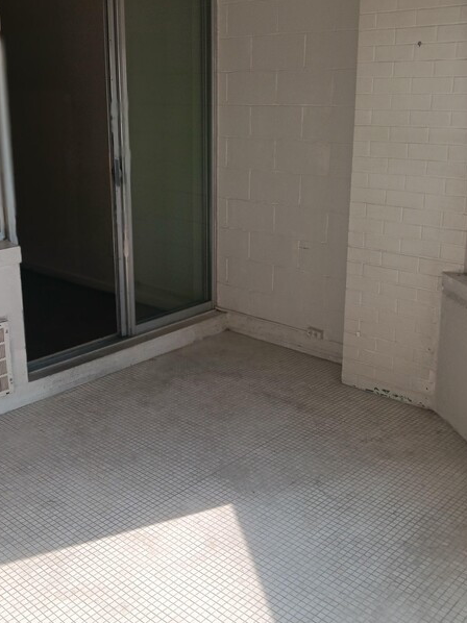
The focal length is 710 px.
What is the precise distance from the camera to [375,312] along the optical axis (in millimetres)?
3746

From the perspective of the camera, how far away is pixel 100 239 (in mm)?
5325

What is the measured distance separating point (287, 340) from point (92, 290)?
5.75 feet

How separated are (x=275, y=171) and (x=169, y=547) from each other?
7.89 feet

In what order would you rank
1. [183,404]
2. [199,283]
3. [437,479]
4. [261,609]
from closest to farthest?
1. [261,609]
2. [437,479]
3. [183,404]
4. [199,283]

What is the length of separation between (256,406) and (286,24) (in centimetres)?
214

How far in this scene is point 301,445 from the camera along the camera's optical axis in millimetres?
3318

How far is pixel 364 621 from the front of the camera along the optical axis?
229cm

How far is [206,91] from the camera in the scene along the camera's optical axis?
174 inches

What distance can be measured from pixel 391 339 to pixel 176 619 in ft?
6.34

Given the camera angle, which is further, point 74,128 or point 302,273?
point 74,128

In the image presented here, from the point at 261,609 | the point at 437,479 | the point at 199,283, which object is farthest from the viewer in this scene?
the point at 199,283

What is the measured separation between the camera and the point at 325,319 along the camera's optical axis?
4.24m

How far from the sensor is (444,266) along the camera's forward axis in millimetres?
3435

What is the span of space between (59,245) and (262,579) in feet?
12.7

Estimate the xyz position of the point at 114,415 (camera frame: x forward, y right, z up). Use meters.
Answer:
(3.58, -0.60, -0.52)

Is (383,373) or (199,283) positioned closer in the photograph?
(383,373)

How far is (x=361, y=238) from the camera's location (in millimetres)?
3703

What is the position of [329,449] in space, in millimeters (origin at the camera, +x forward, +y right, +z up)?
(3287, 433, -622)

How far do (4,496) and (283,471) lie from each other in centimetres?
116

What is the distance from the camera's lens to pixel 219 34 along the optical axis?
430cm

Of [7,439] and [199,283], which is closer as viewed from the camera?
[7,439]

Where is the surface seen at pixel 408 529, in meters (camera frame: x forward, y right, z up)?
(2.73, 0.64, -0.81)
